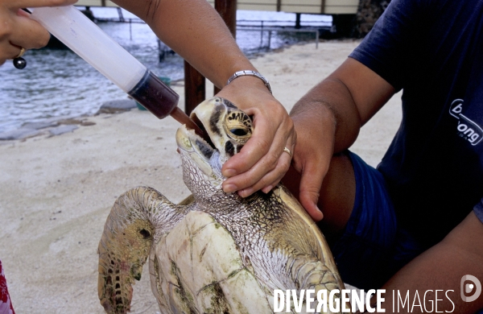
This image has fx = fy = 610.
Question: I'd like the distance from the camera to the plastic syringe at (111,60). Give it in mm.
Answer: Looks like 684 mm.

Question: How wide does the hand have to open to take the plastic syringe at (111,60)? Give it in mm.
Answer: About 36 mm.

